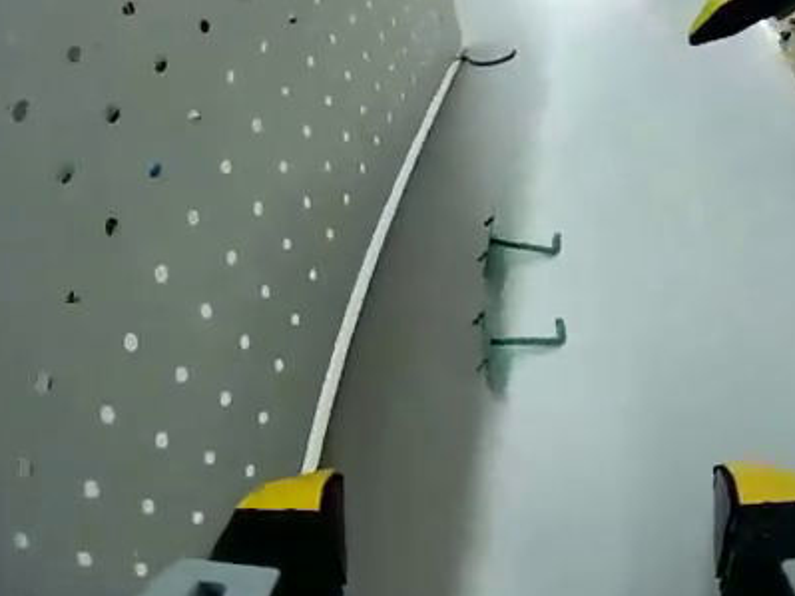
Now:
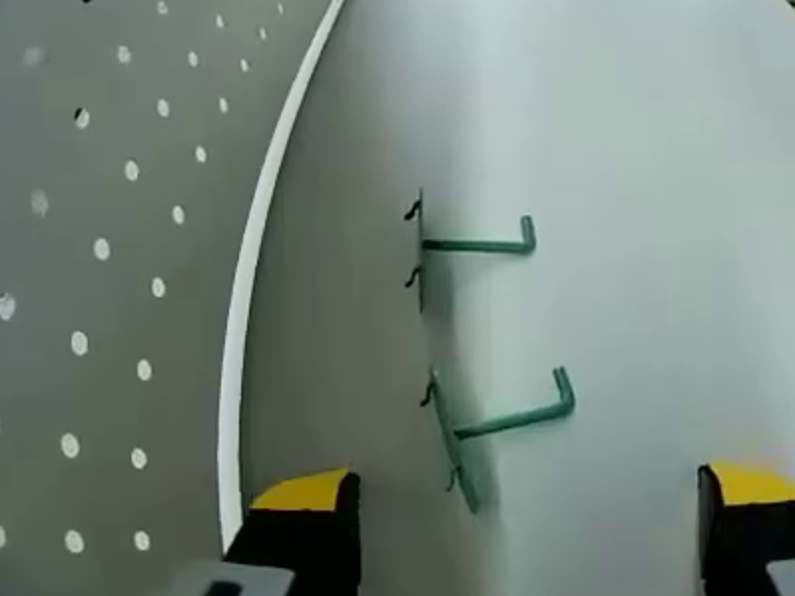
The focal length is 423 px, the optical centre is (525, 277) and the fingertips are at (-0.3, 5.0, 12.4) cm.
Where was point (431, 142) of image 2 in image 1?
[506, 181]
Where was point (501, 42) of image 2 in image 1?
[571, 111]
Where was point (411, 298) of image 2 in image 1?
[479, 268]
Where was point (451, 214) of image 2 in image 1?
[511, 226]
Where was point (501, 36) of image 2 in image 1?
[572, 107]
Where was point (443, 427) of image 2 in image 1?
[484, 336]
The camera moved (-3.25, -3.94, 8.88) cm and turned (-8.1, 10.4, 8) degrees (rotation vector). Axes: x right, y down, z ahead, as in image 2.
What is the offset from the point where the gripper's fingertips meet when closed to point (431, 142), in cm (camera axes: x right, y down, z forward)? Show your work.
Match in image 1: (506, 181)
Lens distortion: too large to triangulate
Depth ≈ 17.4 cm
Right of the camera ≈ -4.1 cm
Down from the camera ≈ -5.9 cm
From the fingertips = (right, down, depth) - fingertips = (-4.1, -5.9, 17.4) - (-0.3, 5.0, 12.4) = (-3.8, -10.9, 5.0) cm
Is that point where the fingertips would close? no
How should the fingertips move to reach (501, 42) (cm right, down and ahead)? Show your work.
Match in image 1: (571, 111)
Lens distortion: too large to triangulate
Depth ≈ 20.4 cm
Right of the camera ≈ -1.3 cm
Down from the camera ≈ -12.8 cm
From the fingertips = (right, down, depth) - fingertips = (-1.3, -12.8, 20.4) - (-0.3, 5.0, 12.4) = (-1.0, -17.8, 8.0) cm
Is that point where the fingertips would close? no
